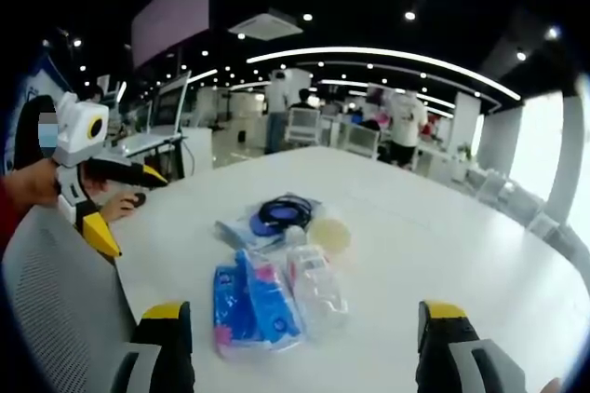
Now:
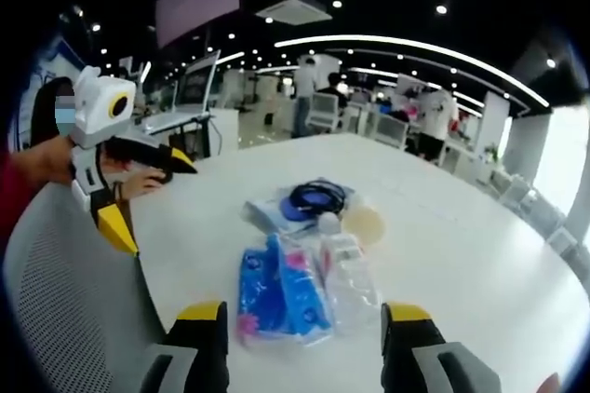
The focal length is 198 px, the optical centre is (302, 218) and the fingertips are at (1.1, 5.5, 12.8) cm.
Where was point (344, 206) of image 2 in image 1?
[311, 218]
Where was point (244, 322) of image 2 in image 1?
[218, 333]
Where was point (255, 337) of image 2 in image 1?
[229, 346]
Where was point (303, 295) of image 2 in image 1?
[273, 306]
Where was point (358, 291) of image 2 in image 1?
[324, 298]
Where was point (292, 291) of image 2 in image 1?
[261, 303]
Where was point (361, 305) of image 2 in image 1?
[327, 312]
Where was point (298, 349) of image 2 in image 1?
[269, 356]
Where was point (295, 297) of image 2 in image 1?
[264, 308]
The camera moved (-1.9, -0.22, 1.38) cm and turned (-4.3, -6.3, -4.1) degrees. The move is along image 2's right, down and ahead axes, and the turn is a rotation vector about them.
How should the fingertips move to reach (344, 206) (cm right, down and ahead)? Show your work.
Same point in image 1: (311, 218)
Lens distortion: too large to triangulate
Estimated depth ≈ 37.5 cm
Right of the camera = (x − centre x) × depth / focal length = (344 − 302) × 37.5 / 198 = 8.0 cm
Down from the camera = (y − centre y) × depth / focal length = (206 − 218) × 37.5 / 198 = -2.3 cm
From the fingertips = (right, down, depth) − fingertips = (8.0, -2.3, 37.5) − (1.1, 5.5, 12.8) = (6.9, -7.8, 24.7) cm
Would closing now pinch that exact spot? no
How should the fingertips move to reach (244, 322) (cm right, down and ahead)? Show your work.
Same point in image 1: (218, 333)
Lens distortion: too large to triangulate
Estimated depth ≈ 17.6 cm
Right of the camera ≈ -6.0 cm
Down from the camera ≈ 10.7 cm
From the fingertips = (right, down, depth) − fingertips = (-6.0, 10.7, 17.6) − (1.1, 5.5, 12.8) = (-7.1, 5.2, 4.8) cm
Would closing now pinch that exact spot? no
